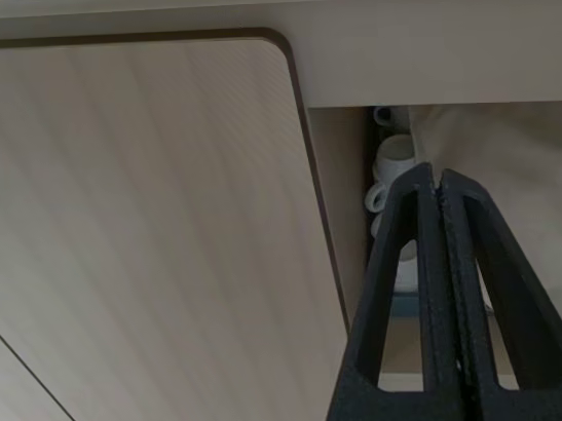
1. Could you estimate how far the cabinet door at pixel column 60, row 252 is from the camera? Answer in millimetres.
688
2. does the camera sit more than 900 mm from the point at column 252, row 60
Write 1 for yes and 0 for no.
0
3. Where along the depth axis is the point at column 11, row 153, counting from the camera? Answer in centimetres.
60.1
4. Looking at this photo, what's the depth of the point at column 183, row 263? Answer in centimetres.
66.8
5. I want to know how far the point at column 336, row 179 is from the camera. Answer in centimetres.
63.2
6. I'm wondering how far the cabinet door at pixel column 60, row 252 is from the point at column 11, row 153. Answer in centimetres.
12.5
